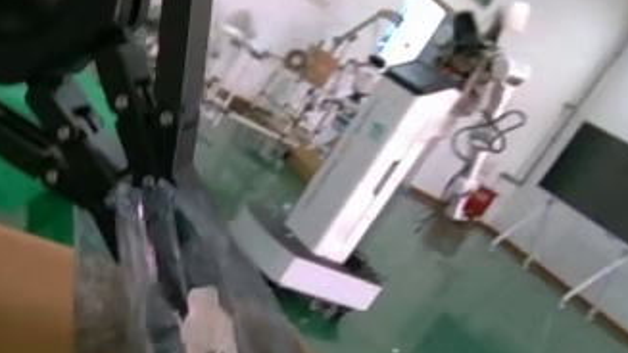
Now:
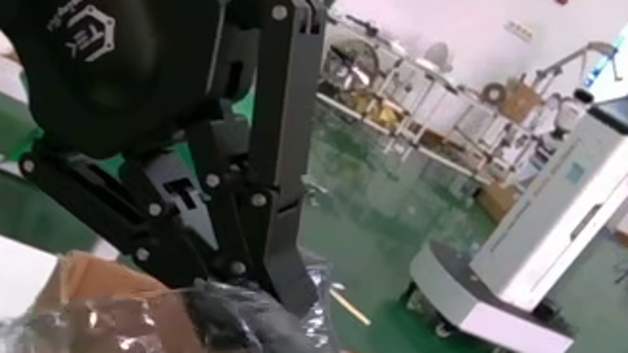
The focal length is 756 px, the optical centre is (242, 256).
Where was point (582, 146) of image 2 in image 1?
[380, 107]
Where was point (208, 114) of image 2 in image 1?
[113, 40]
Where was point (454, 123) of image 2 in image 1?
[260, 89]
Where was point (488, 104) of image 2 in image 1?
[292, 69]
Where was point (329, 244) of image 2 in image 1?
hidden
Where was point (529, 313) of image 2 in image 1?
[341, 265]
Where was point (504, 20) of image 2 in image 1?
out of view
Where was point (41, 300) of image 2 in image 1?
out of view
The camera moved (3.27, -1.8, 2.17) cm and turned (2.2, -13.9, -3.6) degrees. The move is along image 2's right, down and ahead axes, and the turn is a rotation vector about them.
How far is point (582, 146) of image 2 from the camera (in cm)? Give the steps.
Match in image 1: (380, 107)
Lens distortion: small
Without the rotation = (380, 107) rotated by (-2.2, 13.9, 3.6) degrees = (590, 142)
Parallax in x = 590 - 582 = 8 px, too small to triangulate
Depth by eye ~ 299.7 cm
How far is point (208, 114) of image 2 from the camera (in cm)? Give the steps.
Match in image 1: (113, 40)
Lens distortion: small
Without the rotation = (113, 40) rotated by (-2.2, 13.9, 3.6) degrees = (311, 71)
Parallax in x = 311 - 208 = 103 px
Pixels from centre = 311 - 242 = 69 px
Depth = (focal length * move right - pixels from centre * move ahead) / parallax = (756 * 3.27 - 69 * 2.17) / 103 = (2472.12 - 149.73) / 103 = 2322.39 / 103 = 22.5 cm
